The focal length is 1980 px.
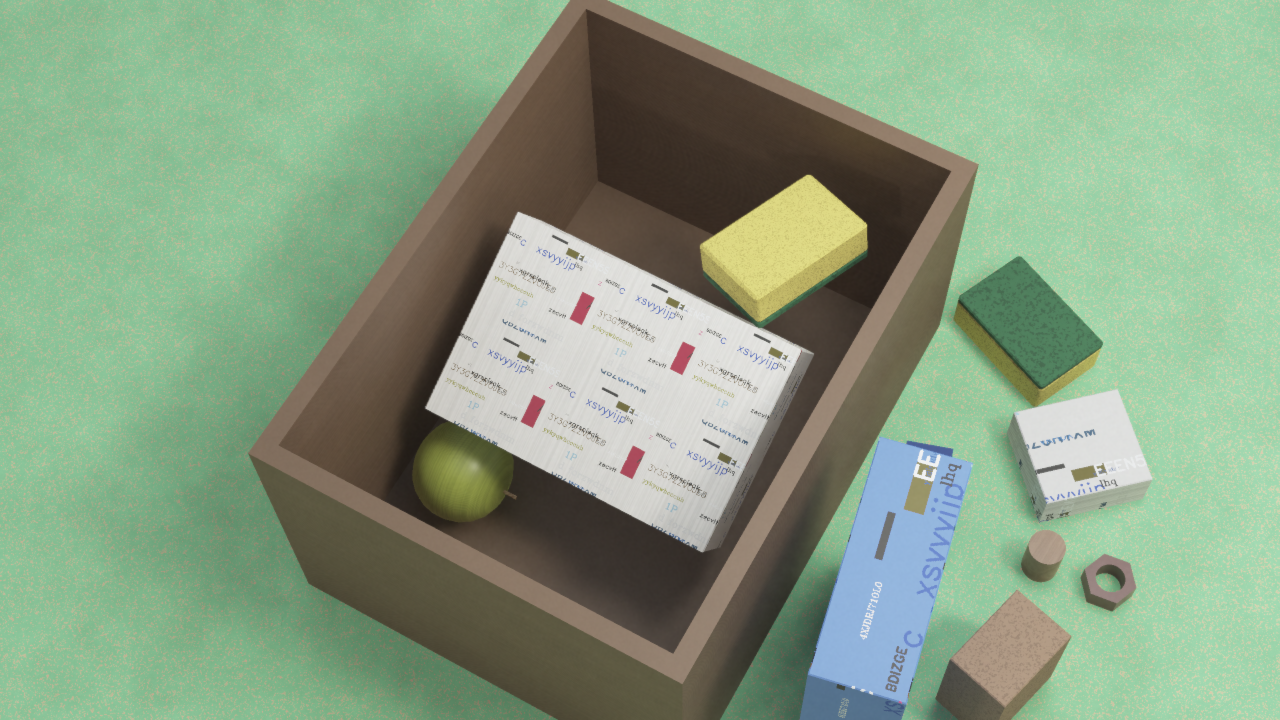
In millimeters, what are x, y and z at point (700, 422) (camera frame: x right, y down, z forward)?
(39, 41, 1289)

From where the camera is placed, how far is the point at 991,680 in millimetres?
1265

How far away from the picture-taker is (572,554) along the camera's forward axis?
4.585 ft

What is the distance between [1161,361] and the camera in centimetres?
146.2

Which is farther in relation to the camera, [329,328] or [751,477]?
[329,328]

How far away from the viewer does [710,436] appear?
1.287 m

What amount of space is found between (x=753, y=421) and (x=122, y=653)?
47.1 cm

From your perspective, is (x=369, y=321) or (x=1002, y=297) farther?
(x=1002, y=297)

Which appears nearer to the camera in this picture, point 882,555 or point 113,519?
point 882,555

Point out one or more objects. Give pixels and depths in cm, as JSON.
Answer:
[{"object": "box", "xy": [619, 382], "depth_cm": 130.3}]

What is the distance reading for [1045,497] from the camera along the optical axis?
54.16 inches

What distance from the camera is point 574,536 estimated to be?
140.4cm

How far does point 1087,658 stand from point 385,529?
19.80 inches

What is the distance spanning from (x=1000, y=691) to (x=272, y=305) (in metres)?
0.615

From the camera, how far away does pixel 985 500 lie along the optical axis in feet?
4.638

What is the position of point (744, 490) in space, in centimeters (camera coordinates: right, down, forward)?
(7.0, 8.7, 132.4)

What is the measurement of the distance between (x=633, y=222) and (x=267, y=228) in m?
0.283

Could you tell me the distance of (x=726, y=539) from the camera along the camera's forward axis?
4.595 ft
